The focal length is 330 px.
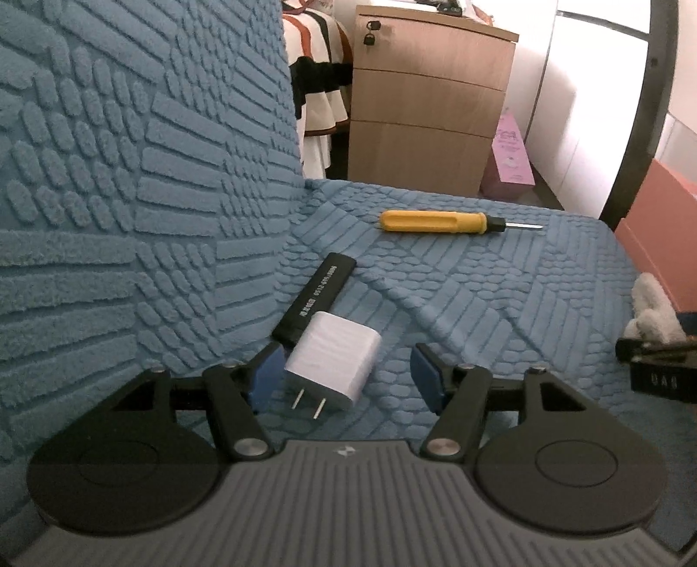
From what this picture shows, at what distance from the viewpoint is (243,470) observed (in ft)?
0.169

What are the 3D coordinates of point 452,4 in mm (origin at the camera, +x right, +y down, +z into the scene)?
(298, -767, 649)

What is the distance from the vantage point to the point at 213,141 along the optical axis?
155 mm

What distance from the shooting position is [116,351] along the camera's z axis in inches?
3.68

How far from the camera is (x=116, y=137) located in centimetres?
8.8

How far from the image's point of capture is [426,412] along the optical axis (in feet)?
0.562

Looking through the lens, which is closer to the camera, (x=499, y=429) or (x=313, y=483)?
(x=313, y=483)

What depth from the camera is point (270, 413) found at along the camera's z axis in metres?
0.166

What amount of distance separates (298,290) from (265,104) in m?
0.138

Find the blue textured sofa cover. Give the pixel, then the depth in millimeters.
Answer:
[478, 284], 239 millimeters

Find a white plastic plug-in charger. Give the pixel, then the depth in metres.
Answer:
(333, 364), 0.167 metres

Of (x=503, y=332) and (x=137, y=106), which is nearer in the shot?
(x=137, y=106)

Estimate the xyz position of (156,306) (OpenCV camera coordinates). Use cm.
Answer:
(-8.1, 1.4, 11.9)

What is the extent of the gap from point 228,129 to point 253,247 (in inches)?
3.04

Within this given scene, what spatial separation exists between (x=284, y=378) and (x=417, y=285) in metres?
0.120

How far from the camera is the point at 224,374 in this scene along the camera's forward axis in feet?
0.304

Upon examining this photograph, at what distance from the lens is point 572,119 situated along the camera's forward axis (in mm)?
820

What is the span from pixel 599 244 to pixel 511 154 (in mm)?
871

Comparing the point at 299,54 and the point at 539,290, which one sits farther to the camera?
the point at 299,54
